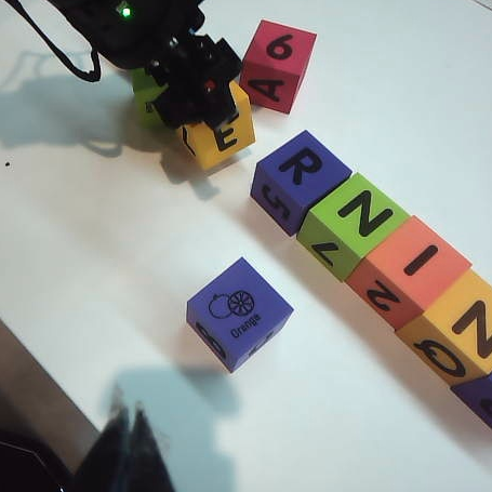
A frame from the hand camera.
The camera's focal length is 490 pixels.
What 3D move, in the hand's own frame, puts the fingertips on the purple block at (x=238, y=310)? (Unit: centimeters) Right: 4.6 centimeters, down: 13.4 centimeters and forward: 18.9 centimeters.
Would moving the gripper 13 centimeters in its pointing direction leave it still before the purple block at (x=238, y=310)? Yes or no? Yes.
